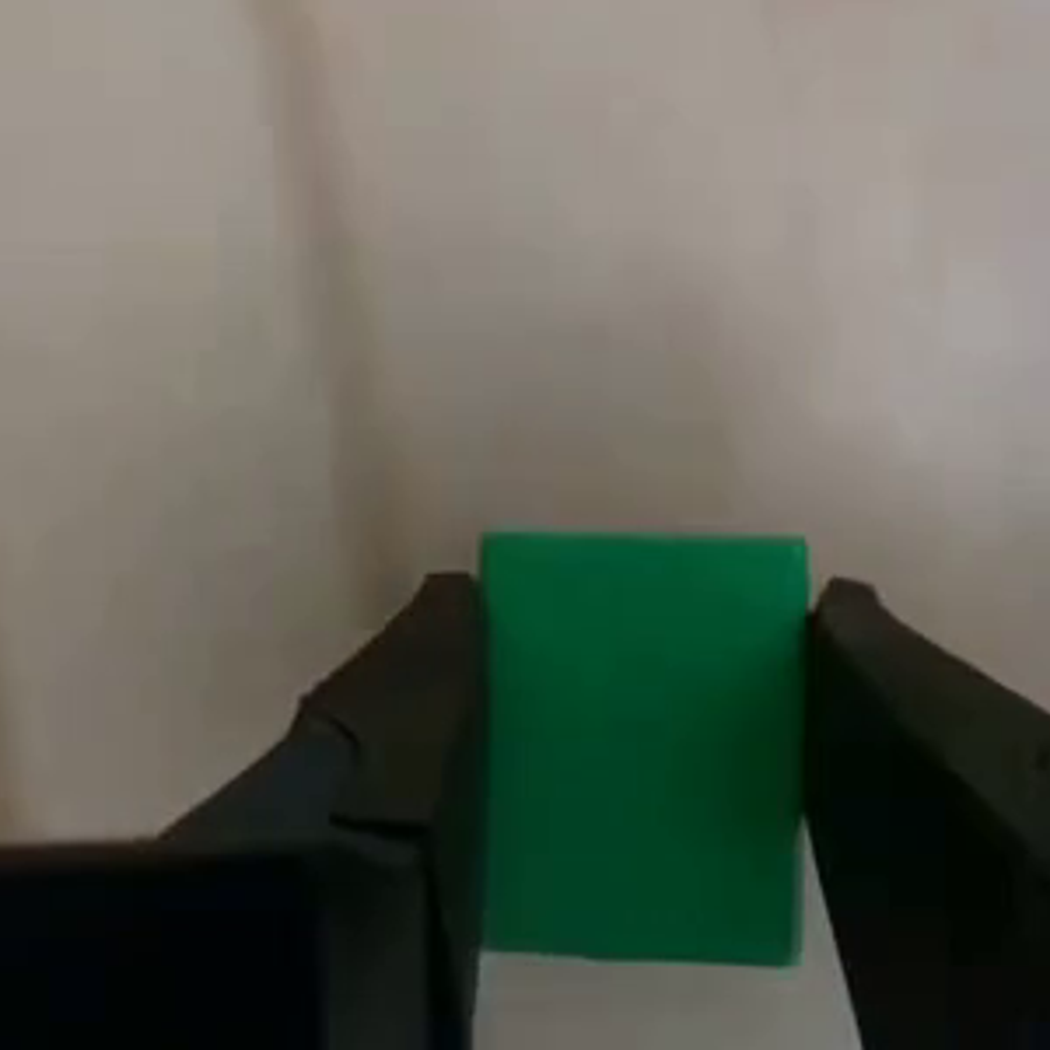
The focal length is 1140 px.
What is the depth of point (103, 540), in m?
0.124
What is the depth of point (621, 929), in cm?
8.9
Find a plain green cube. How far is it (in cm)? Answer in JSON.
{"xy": [642, 862], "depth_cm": 9.0}
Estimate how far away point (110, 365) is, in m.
0.124
